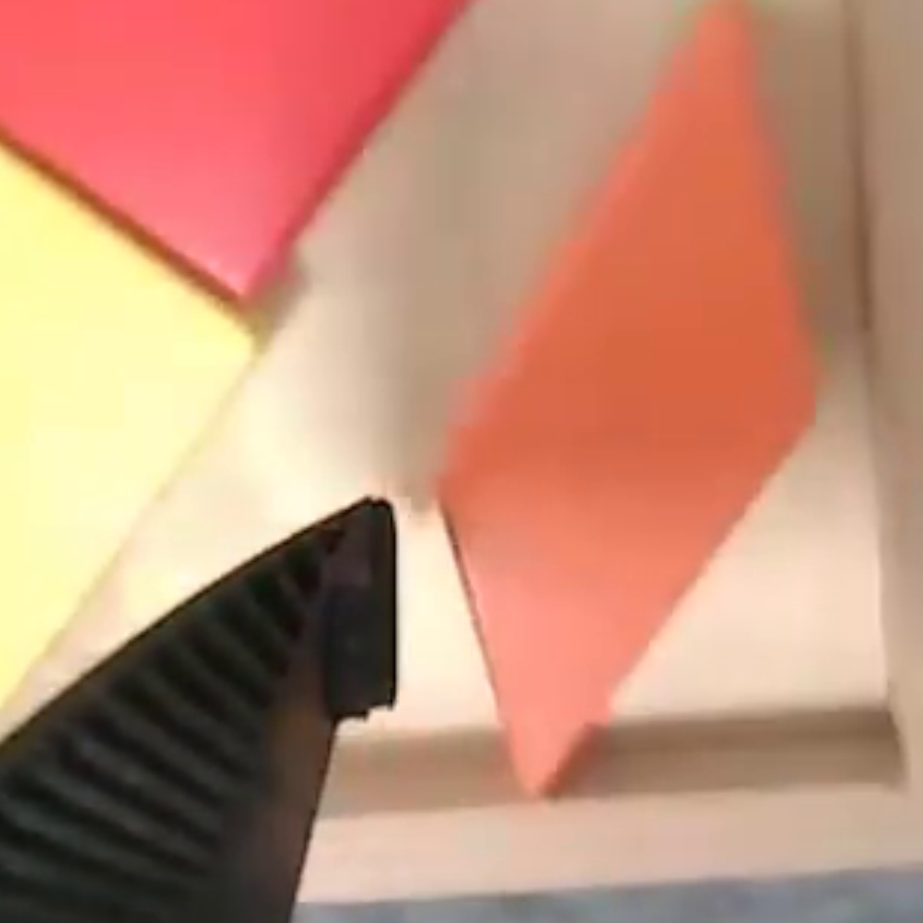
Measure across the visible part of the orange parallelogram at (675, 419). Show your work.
True size: about 2.7 cm
Edge pixels: (517, 324), (769, 476)
Size in the image = sqrt((769 - 517)^2 + (476 - 324)^2) = 294 px
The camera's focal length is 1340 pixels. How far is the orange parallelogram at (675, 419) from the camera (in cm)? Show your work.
Depth = focal length * true size / size in the image = 1340 * 2.7 / 294 = 12.3 cm
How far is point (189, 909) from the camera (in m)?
0.081
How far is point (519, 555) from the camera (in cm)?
12.7
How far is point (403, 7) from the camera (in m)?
0.113
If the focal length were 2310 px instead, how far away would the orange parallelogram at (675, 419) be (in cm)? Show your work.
Depth = focal length * true size / size in the image = 2310 * 2.7 / 294 = 21.2 cm
